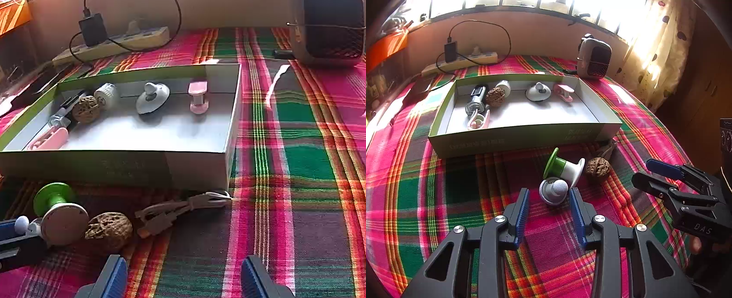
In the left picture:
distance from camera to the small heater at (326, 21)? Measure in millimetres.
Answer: 289mm
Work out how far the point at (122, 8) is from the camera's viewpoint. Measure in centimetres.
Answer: 57.1cm
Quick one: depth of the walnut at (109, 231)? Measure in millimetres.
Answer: 142mm
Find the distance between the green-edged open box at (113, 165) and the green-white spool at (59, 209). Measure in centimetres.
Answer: 5.2cm
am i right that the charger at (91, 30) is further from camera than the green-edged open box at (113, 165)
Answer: yep
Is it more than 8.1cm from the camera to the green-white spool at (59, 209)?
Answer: yep
